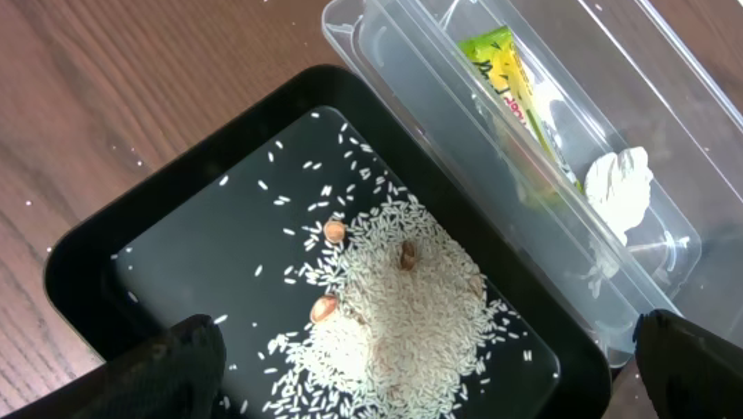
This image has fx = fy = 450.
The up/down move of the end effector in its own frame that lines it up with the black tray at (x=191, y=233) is 7.0 cm down.
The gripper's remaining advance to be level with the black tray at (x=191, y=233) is 15.1 cm.
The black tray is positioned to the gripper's left.
